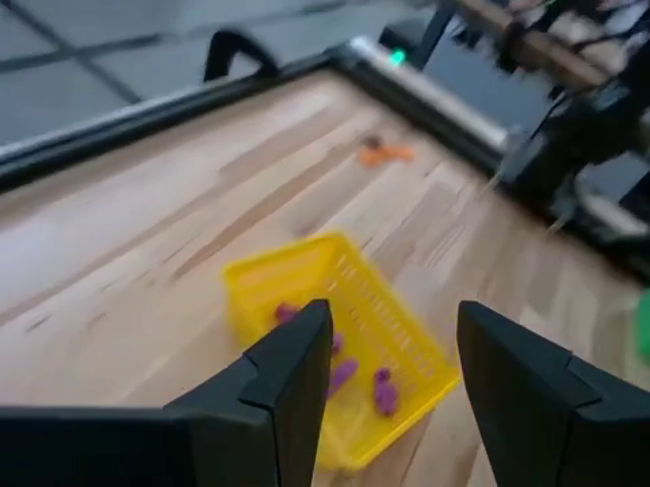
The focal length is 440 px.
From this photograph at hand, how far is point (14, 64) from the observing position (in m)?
1.77

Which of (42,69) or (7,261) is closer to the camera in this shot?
(7,261)

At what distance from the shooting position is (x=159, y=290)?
1.111ft

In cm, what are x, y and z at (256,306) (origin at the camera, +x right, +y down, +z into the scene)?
(-5.3, 4.9, 34.7)

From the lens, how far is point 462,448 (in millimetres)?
331

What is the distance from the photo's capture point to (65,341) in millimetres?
293

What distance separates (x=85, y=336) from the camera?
299mm

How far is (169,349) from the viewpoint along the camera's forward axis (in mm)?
311

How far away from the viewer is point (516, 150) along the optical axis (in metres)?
0.66

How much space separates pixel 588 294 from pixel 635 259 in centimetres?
13.4

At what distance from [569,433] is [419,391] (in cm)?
28.1

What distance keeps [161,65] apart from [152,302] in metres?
2.07

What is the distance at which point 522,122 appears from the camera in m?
1.45

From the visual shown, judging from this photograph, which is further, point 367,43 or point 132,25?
point 132,25

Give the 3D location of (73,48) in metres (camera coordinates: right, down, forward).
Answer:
(-1.067, -0.836, 1.955)

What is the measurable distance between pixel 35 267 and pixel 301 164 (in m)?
0.27

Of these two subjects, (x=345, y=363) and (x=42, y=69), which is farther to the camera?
(x=42, y=69)

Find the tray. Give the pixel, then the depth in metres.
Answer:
[366, 318], 0.355 metres
